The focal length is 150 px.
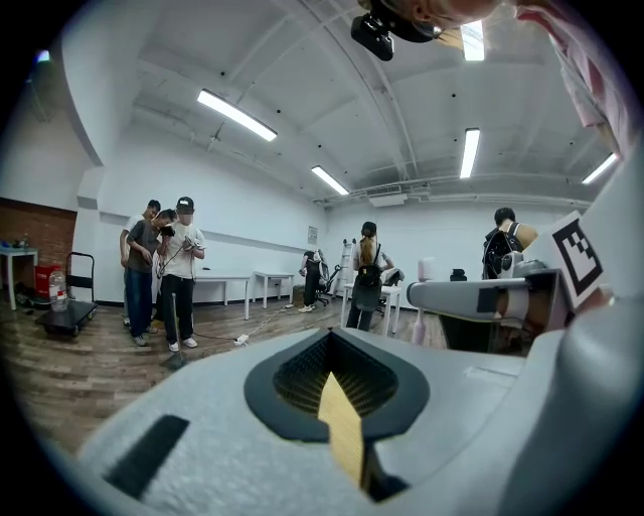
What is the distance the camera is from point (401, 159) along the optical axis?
8.367 ft

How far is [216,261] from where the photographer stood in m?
2.647

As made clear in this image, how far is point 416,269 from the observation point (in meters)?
3.420

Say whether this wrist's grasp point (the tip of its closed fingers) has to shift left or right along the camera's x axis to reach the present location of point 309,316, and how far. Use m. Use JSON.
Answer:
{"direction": "left", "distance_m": 0.297}

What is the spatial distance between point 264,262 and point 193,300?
1.717 metres

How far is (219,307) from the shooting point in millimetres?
2506

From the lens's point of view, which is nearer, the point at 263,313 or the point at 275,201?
the point at 263,313

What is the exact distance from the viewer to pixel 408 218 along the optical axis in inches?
143.72

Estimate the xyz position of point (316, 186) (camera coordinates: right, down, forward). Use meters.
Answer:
(-0.233, -1.997, 4.169)

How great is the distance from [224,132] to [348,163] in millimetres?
2635

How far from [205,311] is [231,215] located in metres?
1.926

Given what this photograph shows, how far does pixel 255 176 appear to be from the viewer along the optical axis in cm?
305.7

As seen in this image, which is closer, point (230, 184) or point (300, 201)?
point (230, 184)

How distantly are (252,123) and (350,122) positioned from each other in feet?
5.165

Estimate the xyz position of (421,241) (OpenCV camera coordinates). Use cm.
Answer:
(240.9, -36.5, 342.1)

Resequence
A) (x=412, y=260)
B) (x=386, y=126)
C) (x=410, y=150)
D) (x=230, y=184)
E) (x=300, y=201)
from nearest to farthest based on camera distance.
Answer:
(x=386, y=126) < (x=410, y=150) < (x=230, y=184) < (x=412, y=260) < (x=300, y=201)

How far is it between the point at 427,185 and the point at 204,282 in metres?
4.801

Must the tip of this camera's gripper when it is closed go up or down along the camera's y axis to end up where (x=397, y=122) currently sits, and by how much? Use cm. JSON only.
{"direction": "up", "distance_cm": 227.6}

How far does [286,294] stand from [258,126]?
3647mm

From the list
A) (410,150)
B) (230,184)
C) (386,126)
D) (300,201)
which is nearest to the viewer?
(386,126)

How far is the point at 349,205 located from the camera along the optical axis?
4.676 metres

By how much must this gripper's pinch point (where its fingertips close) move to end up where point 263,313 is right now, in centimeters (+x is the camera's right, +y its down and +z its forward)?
(-115.9, 103.5, 253.1)

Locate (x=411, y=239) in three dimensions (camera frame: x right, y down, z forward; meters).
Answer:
(2.203, -0.425, 3.564)

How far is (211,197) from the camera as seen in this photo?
2.420 metres

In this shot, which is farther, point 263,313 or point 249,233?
point 249,233

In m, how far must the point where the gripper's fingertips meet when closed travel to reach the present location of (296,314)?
2.973

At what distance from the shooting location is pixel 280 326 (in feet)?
7.360
